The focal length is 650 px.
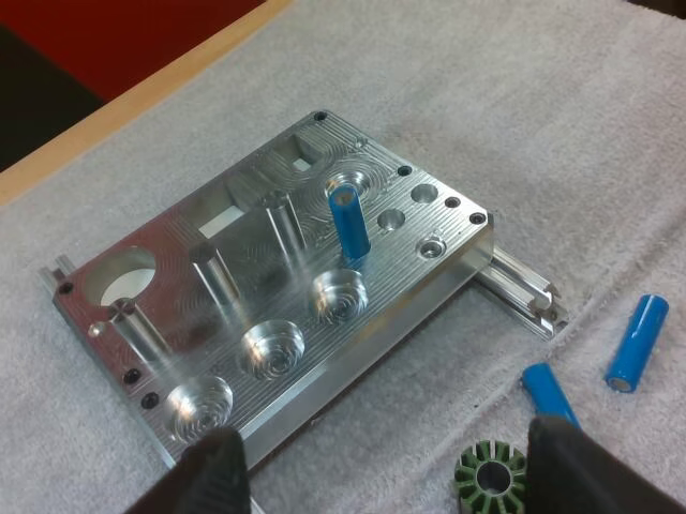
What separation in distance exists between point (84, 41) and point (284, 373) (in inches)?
29.73

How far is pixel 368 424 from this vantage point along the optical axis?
1.332 ft

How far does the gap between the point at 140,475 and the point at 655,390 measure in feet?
1.042

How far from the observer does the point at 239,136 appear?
60.1 centimetres

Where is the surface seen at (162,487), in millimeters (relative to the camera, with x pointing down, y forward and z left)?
(28, 85, 25)

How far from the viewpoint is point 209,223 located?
0.487 m

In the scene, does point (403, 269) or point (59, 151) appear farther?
point (59, 151)

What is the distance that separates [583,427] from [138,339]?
0.862 feet

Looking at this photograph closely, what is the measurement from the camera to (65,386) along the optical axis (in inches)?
18.16

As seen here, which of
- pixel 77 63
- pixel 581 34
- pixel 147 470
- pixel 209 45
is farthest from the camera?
pixel 77 63

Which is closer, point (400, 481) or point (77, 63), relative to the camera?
point (400, 481)

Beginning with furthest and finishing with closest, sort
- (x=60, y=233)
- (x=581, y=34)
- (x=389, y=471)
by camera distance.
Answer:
(x=581, y=34) > (x=60, y=233) > (x=389, y=471)

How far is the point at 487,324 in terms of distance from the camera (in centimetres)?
43.6

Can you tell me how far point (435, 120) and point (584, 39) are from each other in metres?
0.165

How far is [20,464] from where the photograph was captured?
42.9 centimetres

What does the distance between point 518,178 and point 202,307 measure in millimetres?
263

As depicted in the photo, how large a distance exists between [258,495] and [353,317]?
0.119 m

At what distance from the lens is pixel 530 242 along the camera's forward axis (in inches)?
18.59

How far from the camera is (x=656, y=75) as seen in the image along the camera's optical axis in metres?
0.557

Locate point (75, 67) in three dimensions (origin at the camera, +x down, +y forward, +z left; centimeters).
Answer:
(-28.8, 94.2, 40.2)

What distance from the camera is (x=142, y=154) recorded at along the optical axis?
609 mm

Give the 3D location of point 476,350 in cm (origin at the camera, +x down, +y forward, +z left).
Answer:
(5.3, 42.6, -7.8)

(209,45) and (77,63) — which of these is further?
(77,63)
